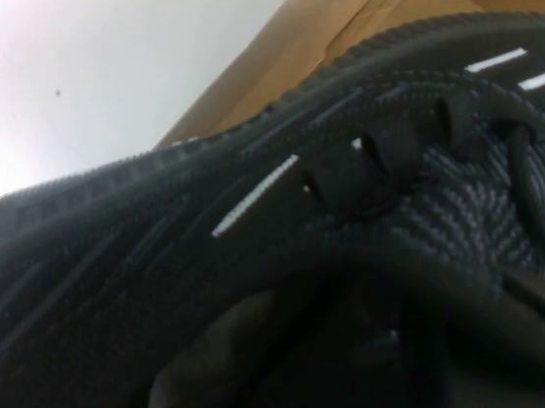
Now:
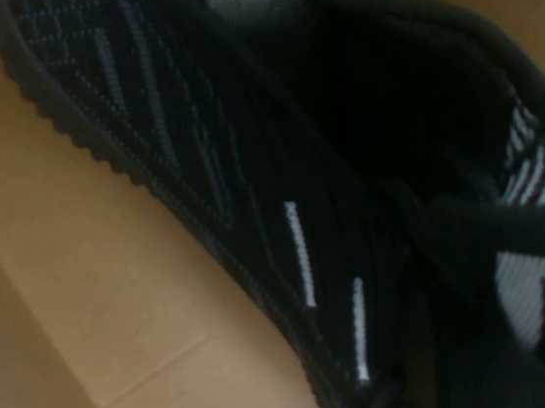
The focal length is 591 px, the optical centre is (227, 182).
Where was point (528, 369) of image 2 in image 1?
on the gripper
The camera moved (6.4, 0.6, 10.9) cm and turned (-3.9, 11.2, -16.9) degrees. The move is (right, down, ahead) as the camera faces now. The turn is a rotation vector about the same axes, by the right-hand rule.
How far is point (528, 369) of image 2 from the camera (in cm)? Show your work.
In image 1: it moves with the camera, so can't triangulate
Depth by eye ~ 7.4 cm
